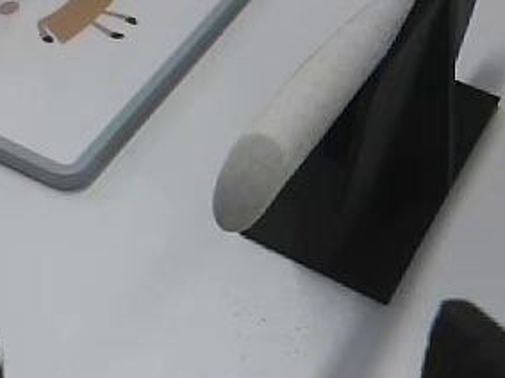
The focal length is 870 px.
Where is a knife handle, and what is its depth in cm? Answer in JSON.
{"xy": [323, 95], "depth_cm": 27.5}
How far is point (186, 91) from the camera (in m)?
0.49
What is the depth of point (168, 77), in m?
0.49
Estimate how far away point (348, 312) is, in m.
0.40
